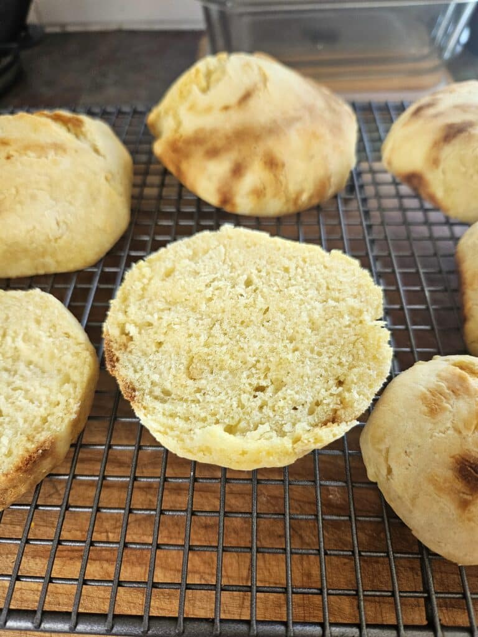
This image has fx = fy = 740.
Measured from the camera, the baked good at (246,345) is 23.8 cm away.
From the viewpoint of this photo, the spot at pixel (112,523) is 23.9 cm away.
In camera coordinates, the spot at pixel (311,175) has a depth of 29.9 cm.
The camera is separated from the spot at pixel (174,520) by 23.9 cm.
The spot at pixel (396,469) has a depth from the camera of 22.4 cm.
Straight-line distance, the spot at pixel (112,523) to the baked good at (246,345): 7.2 cm.
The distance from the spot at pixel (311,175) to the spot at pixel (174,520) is 14.5 cm.
